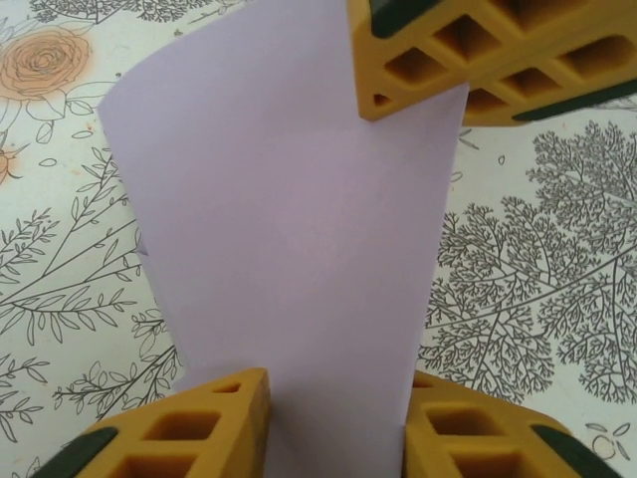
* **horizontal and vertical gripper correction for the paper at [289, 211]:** left: 1 centimeter, up: 3 centimeters
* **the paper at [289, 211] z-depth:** 11 centimeters
